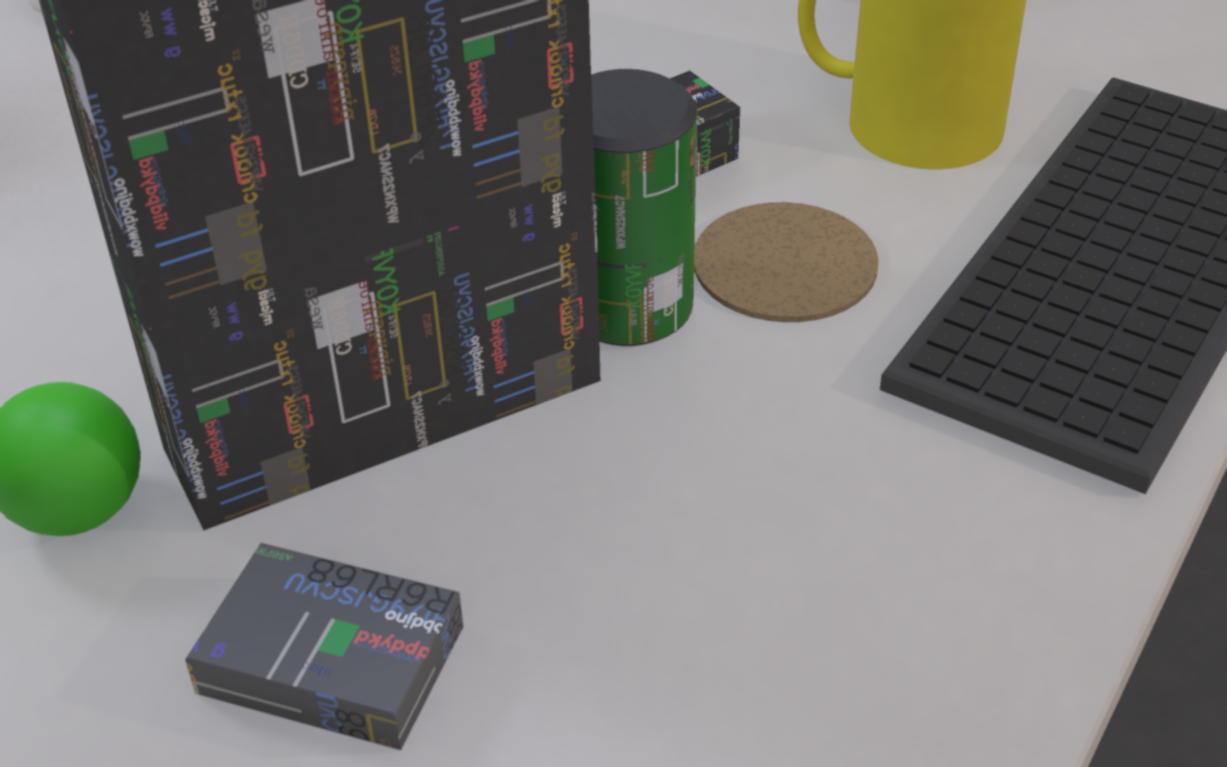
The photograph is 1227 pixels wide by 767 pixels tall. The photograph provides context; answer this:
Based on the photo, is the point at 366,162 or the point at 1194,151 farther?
the point at 1194,151

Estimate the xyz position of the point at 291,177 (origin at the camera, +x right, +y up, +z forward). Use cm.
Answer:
(-12.4, 7.9, 65.1)

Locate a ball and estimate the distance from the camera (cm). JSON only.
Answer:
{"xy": [65, 458], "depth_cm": 69.8}

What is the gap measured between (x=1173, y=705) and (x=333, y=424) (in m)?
1.218

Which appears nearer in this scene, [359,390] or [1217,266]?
[359,390]

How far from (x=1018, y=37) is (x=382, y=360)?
1.318 feet

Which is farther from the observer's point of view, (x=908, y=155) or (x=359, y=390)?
(x=908, y=155)

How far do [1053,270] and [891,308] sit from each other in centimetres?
8.2

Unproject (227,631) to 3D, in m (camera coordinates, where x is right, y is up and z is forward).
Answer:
(-0.153, -0.098, 0.669)

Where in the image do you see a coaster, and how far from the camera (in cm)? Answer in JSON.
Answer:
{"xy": [785, 262], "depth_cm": 86.8}

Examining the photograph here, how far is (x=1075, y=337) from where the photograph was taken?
2.628 feet

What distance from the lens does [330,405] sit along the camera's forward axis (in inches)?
28.82

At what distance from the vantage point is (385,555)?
72.9 cm

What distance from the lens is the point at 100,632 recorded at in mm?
700

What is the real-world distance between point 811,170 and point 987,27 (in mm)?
123

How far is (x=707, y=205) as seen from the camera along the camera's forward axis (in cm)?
91.2

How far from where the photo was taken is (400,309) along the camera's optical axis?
71.9cm

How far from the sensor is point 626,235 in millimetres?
776

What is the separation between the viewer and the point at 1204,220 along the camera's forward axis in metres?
0.867
